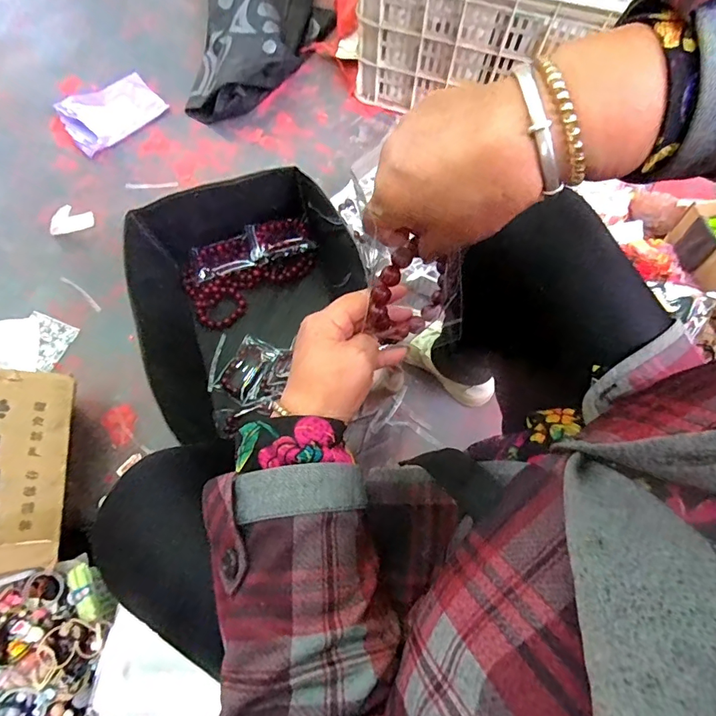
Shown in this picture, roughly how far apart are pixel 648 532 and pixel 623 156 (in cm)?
15.6

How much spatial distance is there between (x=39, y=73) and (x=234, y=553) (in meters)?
1.272

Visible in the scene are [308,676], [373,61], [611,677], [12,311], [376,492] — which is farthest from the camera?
[373,61]

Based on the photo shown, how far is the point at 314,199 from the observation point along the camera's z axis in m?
0.776

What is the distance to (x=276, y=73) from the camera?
3.268 ft

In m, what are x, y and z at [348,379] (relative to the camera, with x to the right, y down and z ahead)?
(-0.006, 0.014, 0.297)

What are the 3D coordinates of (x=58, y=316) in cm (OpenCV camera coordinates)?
(-56.8, -7.9, 86.2)

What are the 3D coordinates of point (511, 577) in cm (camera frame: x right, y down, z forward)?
(7.0, 10.0, 20.8)

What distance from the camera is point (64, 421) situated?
0.672m

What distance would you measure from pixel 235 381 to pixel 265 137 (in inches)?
22.47

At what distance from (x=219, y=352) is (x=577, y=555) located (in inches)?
29.81

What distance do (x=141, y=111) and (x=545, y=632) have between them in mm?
1228

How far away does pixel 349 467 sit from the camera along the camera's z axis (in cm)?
29.2

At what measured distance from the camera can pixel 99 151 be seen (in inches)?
38.78

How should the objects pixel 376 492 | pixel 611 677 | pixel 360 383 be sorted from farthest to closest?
pixel 376 492, pixel 360 383, pixel 611 677

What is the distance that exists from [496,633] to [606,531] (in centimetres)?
6.2

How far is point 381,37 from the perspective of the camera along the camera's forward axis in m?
0.892

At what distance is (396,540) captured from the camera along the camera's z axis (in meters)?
0.356

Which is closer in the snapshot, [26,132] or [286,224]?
[286,224]

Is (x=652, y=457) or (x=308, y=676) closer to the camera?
(x=652, y=457)

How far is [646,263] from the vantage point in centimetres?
84.6

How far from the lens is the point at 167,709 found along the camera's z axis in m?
0.503
